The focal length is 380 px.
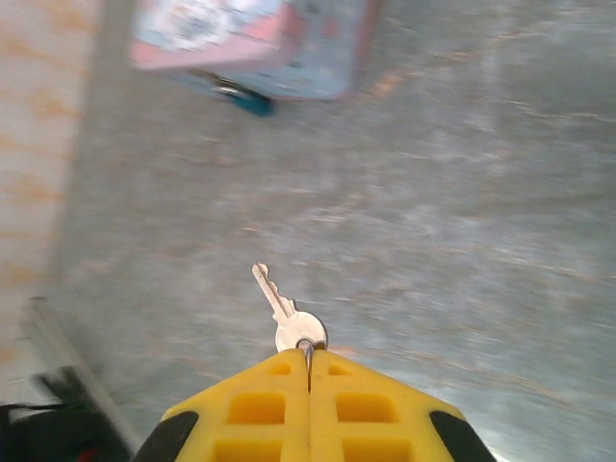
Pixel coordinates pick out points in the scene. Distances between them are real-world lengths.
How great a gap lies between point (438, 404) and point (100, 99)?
1.978ft

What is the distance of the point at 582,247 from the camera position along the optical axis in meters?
0.164

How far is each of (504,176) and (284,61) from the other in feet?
0.431

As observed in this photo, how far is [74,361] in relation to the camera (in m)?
0.494

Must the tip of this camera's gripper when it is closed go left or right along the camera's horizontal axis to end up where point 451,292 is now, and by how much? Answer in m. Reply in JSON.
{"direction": "right", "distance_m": 0.073}

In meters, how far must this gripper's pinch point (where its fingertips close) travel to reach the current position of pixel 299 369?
0.015

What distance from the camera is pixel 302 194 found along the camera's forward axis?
0.887ft

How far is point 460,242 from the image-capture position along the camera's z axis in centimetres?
19.7

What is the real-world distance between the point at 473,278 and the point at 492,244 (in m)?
0.020

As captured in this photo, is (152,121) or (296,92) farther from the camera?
(152,121)

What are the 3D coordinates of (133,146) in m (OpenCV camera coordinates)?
(-0.214, -0.097, 0.448)

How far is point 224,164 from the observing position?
33.1 centimetres

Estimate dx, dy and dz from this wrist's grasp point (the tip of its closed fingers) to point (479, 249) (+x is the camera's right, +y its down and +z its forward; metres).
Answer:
(0.085, -0.024, 0.098)

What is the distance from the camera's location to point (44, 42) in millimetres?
577

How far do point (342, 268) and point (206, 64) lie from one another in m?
0.155

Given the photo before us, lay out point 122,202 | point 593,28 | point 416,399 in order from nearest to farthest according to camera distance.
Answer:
point 416,399
point 593,28
point 122,202

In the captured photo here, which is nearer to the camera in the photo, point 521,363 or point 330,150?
point 521,363

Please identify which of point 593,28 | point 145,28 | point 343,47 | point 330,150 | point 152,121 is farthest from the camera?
point 152,121

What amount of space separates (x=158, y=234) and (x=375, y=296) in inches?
10.29

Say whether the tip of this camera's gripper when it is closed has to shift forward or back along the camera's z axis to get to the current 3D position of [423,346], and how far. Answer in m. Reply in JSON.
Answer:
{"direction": "forward", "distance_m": 0.110}

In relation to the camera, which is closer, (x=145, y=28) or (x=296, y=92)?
(x=296, y=92)

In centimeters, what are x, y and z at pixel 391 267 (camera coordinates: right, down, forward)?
(4.7, 2.3, 22.1)

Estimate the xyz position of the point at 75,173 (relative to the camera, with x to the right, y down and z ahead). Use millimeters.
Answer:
(-357, -82, 564)

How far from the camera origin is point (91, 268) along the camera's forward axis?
0.491m

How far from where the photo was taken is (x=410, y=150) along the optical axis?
22.1 cm

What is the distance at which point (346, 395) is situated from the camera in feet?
0.233

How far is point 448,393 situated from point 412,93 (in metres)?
0.169
